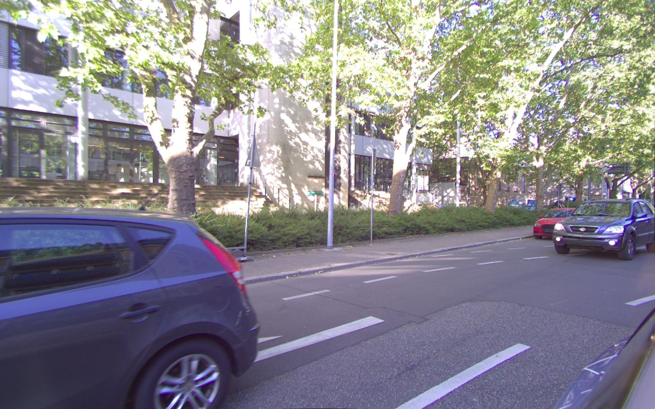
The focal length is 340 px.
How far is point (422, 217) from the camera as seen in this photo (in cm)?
1549

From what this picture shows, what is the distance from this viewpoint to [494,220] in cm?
1839

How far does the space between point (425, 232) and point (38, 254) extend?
44.8 ft

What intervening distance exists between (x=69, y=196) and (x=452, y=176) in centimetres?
4088

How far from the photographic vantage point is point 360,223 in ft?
40.3

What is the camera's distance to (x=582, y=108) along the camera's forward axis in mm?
27337

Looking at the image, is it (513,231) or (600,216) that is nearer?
(600,216)

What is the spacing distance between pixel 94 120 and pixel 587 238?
71.1ft

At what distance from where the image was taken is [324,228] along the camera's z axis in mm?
11236

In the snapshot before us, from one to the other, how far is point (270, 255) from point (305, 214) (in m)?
3.74

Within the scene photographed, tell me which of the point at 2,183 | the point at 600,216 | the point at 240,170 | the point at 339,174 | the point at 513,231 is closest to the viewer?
the point at 600,216

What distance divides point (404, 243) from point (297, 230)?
3912 millimetres

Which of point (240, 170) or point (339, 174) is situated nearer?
point (240, 170)

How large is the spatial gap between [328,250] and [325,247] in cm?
36

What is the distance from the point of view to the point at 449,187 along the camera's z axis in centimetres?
4552

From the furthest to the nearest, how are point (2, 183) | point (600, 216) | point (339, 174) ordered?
1. point (339, 174)
2. point (2, 183)
3. point (600, 216)

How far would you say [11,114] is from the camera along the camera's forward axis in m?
19.0

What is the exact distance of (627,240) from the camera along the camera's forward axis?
9206 mm

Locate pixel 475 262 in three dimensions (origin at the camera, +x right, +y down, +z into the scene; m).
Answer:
(3.93, 1.54, 8.74)

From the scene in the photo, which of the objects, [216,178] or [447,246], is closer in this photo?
[447,246]

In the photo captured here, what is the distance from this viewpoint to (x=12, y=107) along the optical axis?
611 inches

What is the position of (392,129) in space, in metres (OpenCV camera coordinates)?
(2.76, -2.75, 13.54)

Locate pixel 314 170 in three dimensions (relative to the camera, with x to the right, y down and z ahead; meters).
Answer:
(-0.54, -1.76, 20.53)
